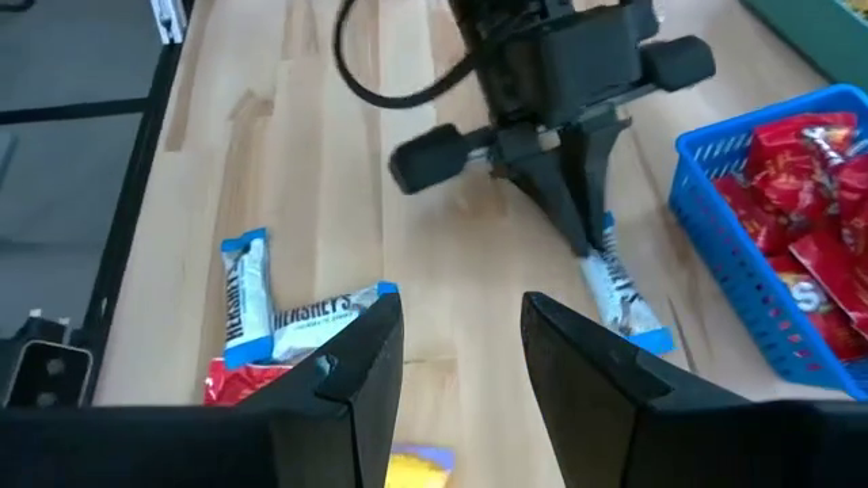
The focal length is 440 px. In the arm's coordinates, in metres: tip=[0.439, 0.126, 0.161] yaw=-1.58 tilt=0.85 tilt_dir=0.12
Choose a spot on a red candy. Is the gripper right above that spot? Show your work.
Red candy: pixel (848, 344)
Going straight down, the gripper lands at: (491, 404)
Error right in the image ≈ 0.187 m
Error up in the image ≈ 0.024 m
Image right, in the arm's axes = (cos(yaw), sin(yaw)) = (cos(-1.58), sin(-1.58)) = (-0.009, -1.000)
Image up, in the arm's axes = (-sin(yaw), cos(yaw)) = (1.000, -0.009)
Move = error right × image right + error up × image up = 0.187 × (-0.009, -1.000) + 0.024 × (1.000, -0.009) = (0.022, -0.187) m
Target = tip + move = (0.439, 0.126) + (0.022, -0.187) = (0.461, -0.061) m
Distance to move = √(0.022² + (-0.187)²) = 0.188 m
Lined up (within 0.02 m)? 0.188 ≥ 0.02, so no
